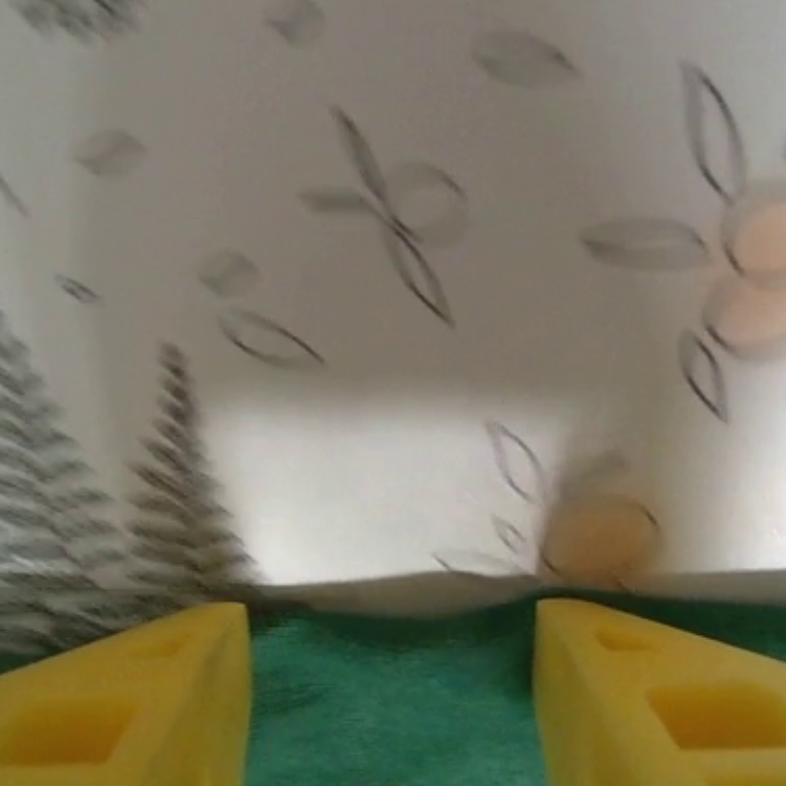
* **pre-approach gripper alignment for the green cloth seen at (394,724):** right 0.0 centimeters, down 1.3 centimeters
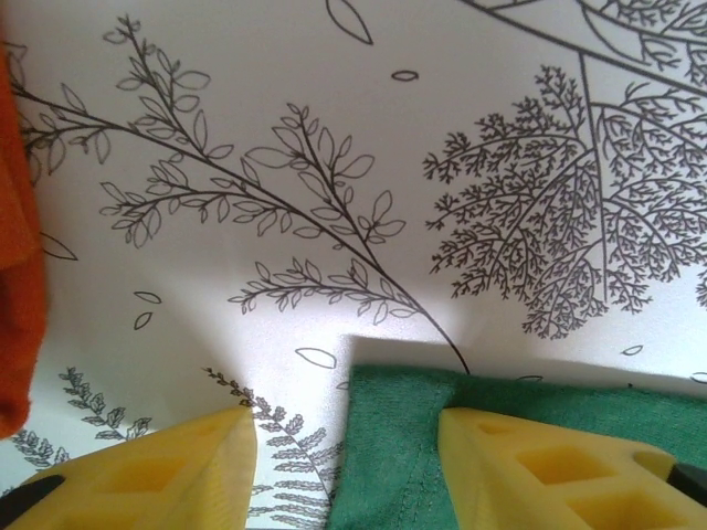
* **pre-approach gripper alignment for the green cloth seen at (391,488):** right 0.6 centimeters, down 1.8 centimeters
